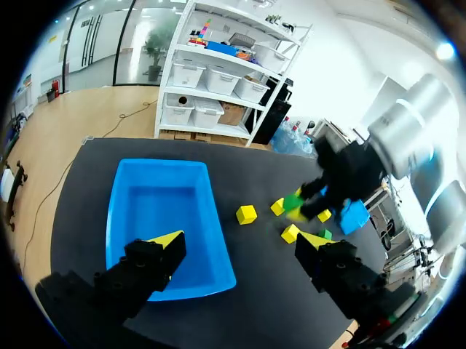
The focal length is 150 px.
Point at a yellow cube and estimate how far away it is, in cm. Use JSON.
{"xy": [246, 214], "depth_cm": 30.6}
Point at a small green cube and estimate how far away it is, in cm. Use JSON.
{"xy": [324, 233], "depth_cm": 36.0}
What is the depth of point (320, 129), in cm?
279.1
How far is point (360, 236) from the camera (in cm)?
47.4
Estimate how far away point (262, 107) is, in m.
1.525
